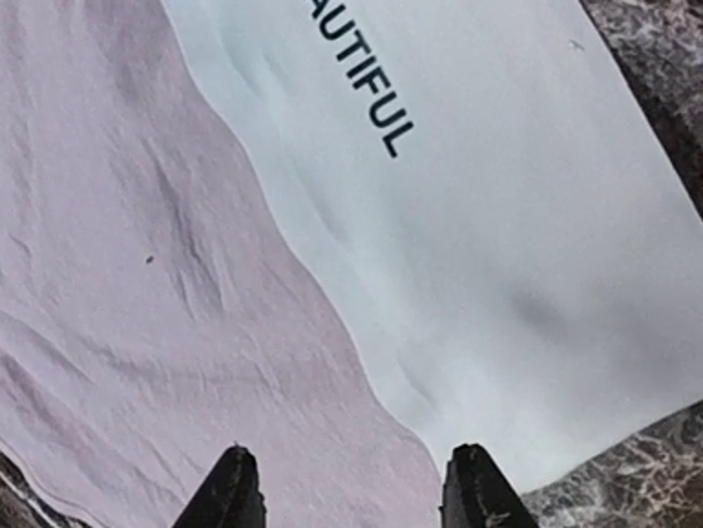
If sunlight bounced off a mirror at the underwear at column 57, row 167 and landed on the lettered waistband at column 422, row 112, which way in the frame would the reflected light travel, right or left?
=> right
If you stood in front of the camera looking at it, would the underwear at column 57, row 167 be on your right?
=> yes
